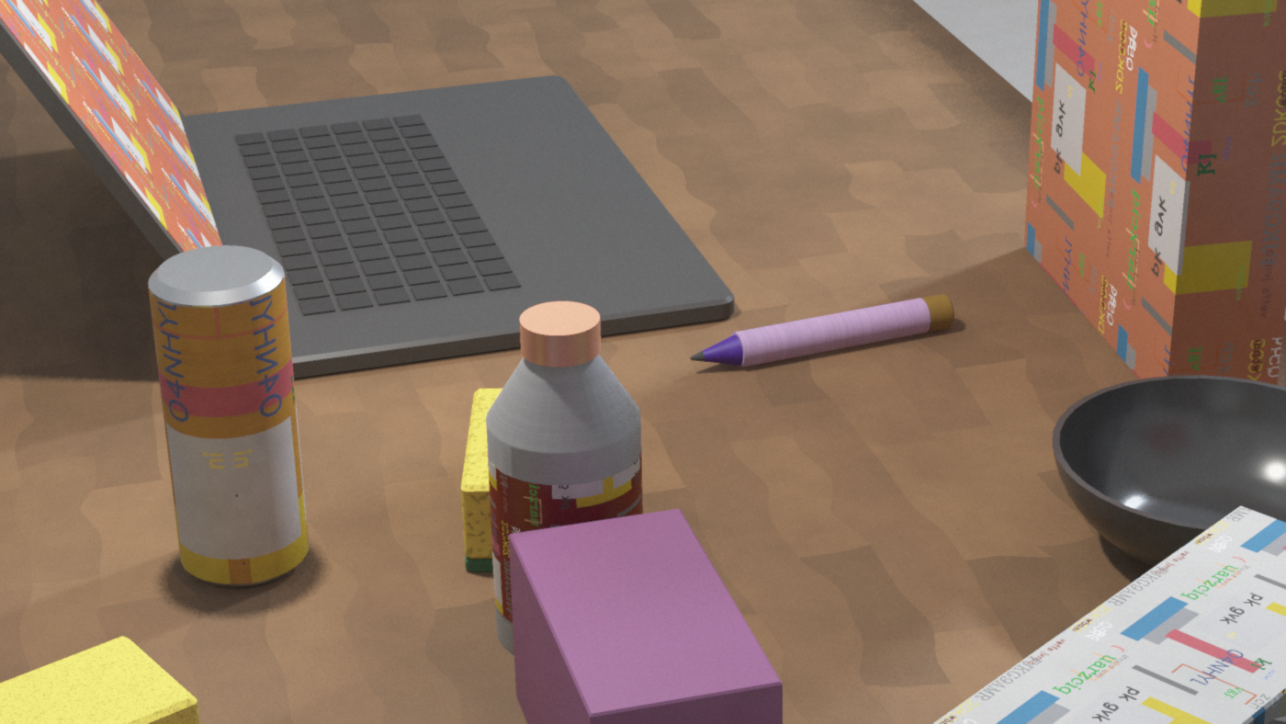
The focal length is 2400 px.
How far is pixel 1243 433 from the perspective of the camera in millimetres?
1043

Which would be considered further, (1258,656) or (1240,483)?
(1240,483)

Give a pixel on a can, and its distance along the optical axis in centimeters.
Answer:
[230,414], 94.6 centimeters

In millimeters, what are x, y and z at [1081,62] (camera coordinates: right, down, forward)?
(214, -146, 1174)

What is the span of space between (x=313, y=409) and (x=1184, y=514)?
1.320ft

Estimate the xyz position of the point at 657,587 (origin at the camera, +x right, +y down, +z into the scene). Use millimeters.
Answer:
(5, 79, 845)

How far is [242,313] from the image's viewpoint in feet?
3.05

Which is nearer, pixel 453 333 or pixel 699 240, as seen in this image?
pixel 453 333

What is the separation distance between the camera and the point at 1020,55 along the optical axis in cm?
427.9

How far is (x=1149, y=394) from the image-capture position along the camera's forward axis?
3.429 feet

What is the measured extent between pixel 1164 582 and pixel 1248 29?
0.44 meters

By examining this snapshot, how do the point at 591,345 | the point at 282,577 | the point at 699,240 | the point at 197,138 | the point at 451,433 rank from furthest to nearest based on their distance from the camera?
the point at 197,138
the point at 699,240
the point at 451,433
the point at 282,577
the point at 591,345

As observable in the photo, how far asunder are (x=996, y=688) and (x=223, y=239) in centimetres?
74.0

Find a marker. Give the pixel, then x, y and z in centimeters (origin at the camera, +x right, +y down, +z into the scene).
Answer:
(831,332), at (9.2, -1.4, 116.6)

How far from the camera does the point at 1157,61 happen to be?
3.545 feet

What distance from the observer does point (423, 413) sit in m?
1.12

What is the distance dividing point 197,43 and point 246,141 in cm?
23.1

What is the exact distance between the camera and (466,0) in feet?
5.55

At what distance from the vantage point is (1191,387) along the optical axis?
104.6 centimetres
